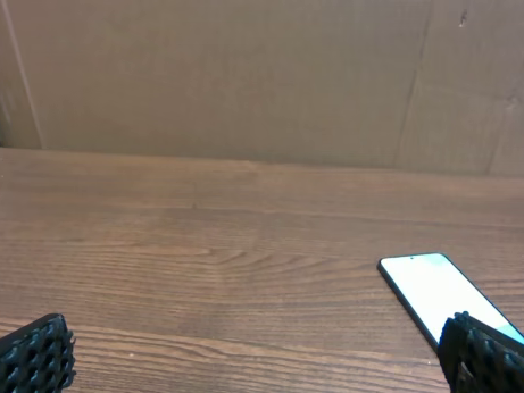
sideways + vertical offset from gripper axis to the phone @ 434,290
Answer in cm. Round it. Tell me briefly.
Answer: Go 17 centimetres to the right and 15 centimetres down.
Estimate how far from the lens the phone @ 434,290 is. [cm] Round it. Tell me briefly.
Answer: Maybe 34 centimetres.
